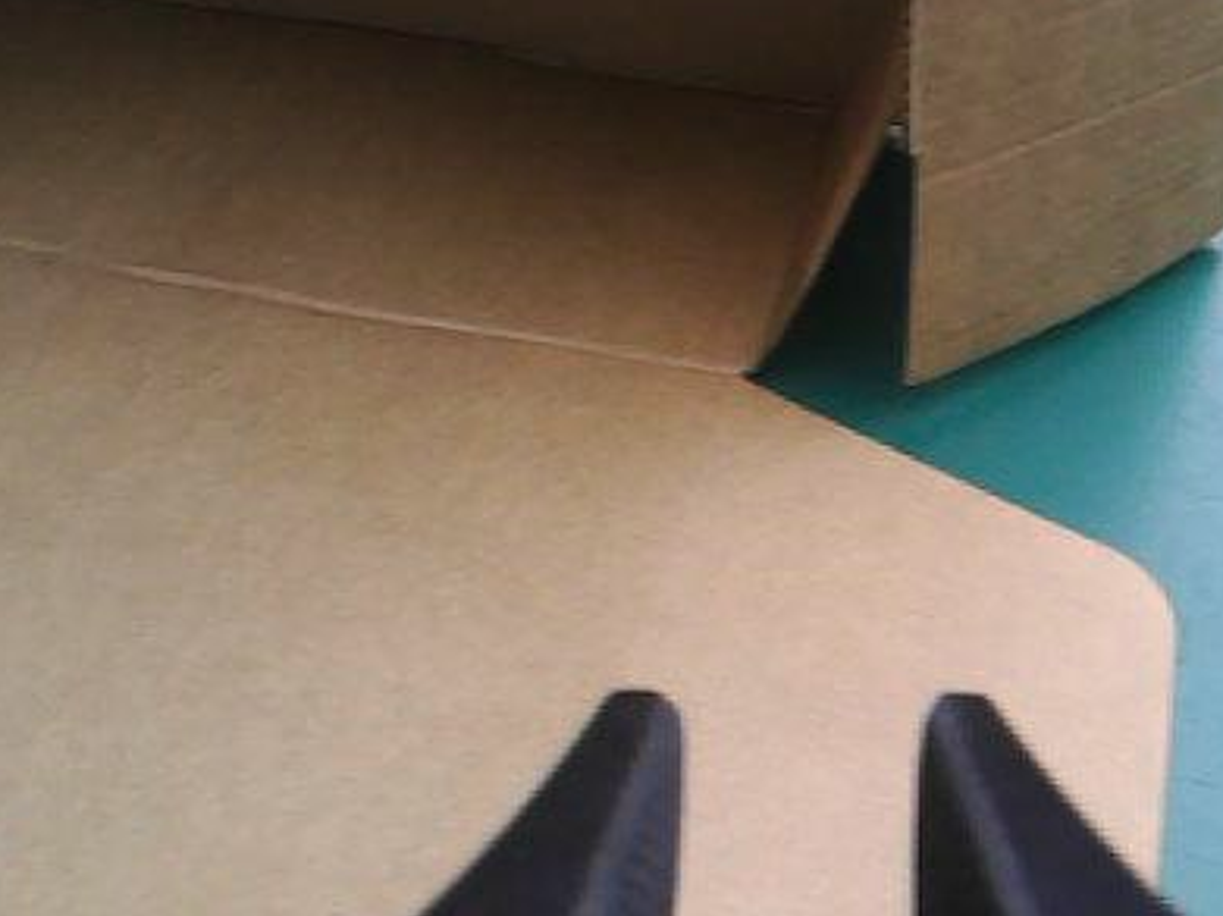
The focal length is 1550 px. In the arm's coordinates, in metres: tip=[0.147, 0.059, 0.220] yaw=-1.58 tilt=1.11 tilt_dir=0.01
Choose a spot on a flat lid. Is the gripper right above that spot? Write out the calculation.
Flat lid: at (252, 657)
Where the gripper would land: below the image
Gap right in the image ≈ -0.102 m
Gap up in the image ≈ 0.101 m
Image right, in the arm's axes = (cos(yaw), sin(yaw)) = (cos(-1.58), sin(-1.58)) = (-0.009, -1.000)
Image up, in the arm's axes = (-sin(yaw), cos(yaw)) = (1.000, -0.009)
Move = gap right × image right + gap up × image up = -0.102 × (-0.009, -1.000) + 0.101 × (1.000, -0.009) = (0.102, 0.101) m
New position = tip + move = (0.147, 0.059) + (0.102, 0.101) = (0.249, 0.160) m
Length of the move = √(0.102² + 0.101²) = 0.144 m
Lined up (within 0.02 m)? 0.144 ≥ 0.02, so no
